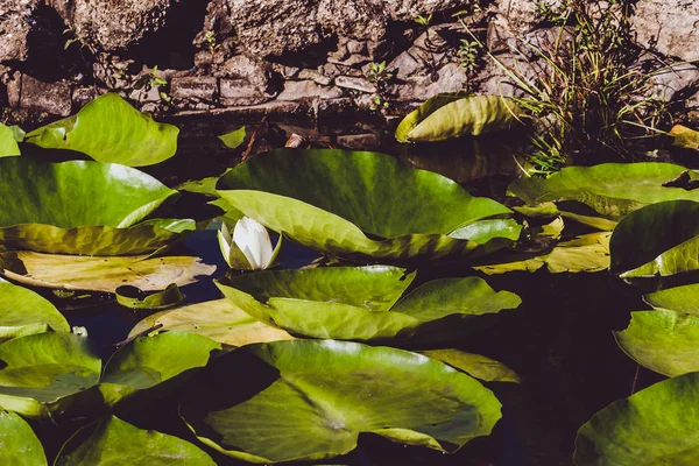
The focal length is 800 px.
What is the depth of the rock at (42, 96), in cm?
425.0
